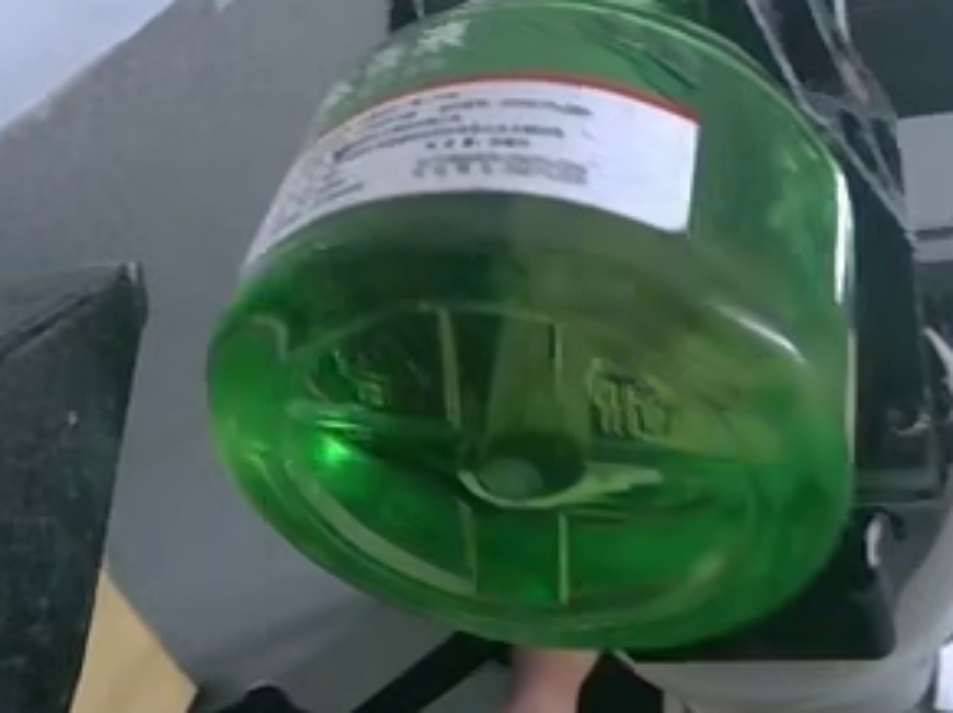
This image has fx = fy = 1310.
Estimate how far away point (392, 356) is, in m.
0.094
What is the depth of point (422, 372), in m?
0.095
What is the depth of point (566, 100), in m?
0.100
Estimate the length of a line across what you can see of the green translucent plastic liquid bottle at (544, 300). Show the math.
Real size ≈ 4.7 cm
Opposite edges: (238, 300), (846, 300)
Size in pixels = 846 - 238 = 608 px
